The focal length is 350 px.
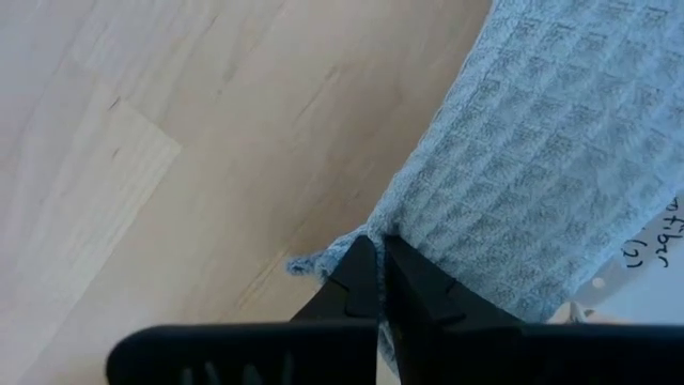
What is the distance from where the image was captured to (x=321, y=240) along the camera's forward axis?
0.111m

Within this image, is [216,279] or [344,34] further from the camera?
[216,279]

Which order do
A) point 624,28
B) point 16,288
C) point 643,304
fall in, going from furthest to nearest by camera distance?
1. point 16,288
2. point 643,304
3. point 624,28

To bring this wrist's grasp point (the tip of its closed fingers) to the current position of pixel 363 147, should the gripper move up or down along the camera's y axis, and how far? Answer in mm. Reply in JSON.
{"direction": "up", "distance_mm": 34}

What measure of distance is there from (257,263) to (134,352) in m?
0.081

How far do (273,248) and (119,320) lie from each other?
0.067 metres

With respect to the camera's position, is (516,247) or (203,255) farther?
(203,255)

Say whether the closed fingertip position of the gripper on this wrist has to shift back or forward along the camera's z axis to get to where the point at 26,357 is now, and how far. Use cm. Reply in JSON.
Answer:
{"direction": "forward", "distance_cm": 2.5}

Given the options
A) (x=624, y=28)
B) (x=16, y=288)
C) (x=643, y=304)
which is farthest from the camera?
(x=16, y=288)

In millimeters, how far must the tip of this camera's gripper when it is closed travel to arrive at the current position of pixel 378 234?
17

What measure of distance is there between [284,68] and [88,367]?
0.448 feet

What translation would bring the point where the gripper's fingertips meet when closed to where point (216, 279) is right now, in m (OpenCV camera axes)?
(-0.054, 0.010, 0.009)

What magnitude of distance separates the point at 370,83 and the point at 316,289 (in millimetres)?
67

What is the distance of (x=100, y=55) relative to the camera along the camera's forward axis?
102 mm

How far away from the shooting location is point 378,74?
0.097 metres

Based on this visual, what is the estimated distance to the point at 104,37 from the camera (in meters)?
0.100

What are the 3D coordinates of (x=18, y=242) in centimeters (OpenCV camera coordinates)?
(-11.5, 1.6, 12.1)

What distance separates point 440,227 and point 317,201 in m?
0.038

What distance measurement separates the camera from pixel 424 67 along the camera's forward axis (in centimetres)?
9.5

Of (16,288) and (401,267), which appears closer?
(401,267)

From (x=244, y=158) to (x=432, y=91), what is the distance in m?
0.059

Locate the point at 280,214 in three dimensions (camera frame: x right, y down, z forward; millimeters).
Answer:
(-21, 6, 110)

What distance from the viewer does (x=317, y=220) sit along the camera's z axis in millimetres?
110

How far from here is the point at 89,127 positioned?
10.8 centimetres

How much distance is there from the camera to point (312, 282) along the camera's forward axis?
0.379ft

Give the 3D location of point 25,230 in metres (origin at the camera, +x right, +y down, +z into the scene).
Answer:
(-0.112, 0.012, 0.119)

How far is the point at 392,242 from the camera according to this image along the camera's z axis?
3.85 inches
